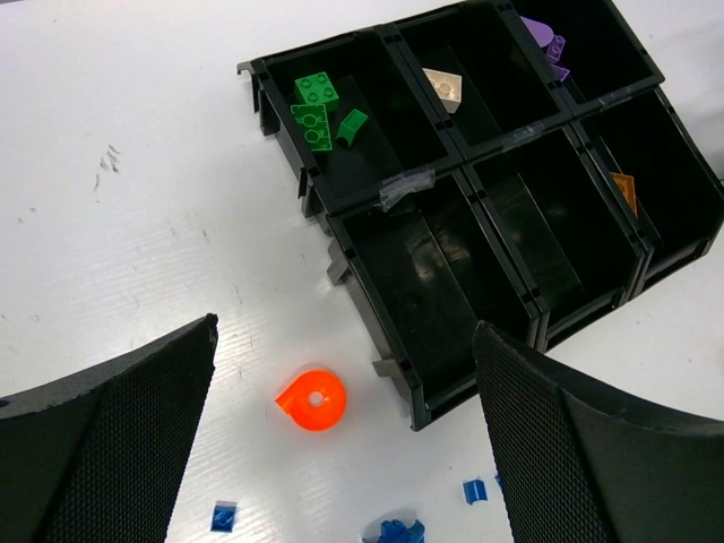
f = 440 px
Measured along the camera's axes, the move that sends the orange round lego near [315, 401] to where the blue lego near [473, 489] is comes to 13.3 cm to the right, 8.2 cm down and 1.9 cm forward.
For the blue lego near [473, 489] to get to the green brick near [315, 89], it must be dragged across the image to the left.
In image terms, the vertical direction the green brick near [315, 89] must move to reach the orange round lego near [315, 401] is down.
